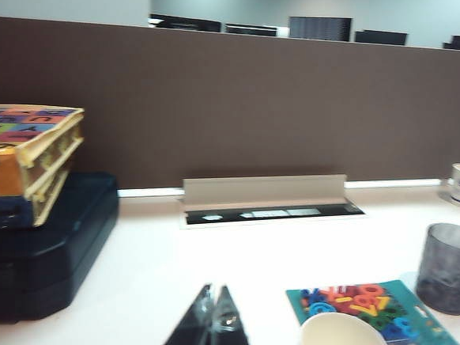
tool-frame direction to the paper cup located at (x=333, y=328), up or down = down
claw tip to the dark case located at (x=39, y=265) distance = 39.5 centimetres
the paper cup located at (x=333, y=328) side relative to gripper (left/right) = right
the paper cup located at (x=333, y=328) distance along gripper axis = 15.6 centimetres
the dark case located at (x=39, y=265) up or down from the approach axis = down
